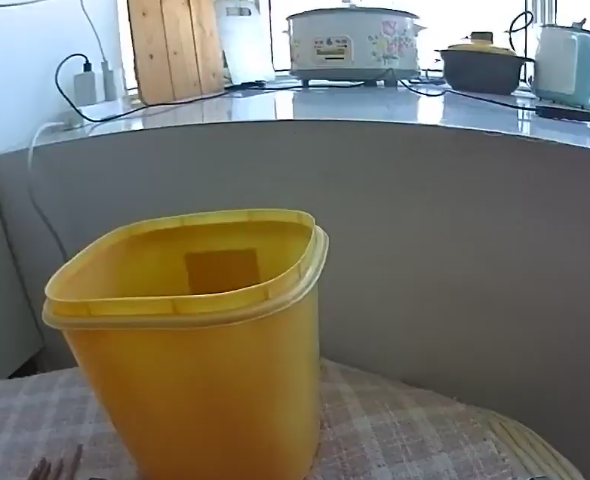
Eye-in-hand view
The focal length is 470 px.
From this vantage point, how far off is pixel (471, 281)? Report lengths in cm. 35.0
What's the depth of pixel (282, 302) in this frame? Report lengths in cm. 19.0
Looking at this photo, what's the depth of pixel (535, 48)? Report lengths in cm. 75.7
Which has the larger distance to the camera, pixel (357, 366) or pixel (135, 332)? pixel (357, 366)
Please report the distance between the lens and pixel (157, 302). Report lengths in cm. 18.7
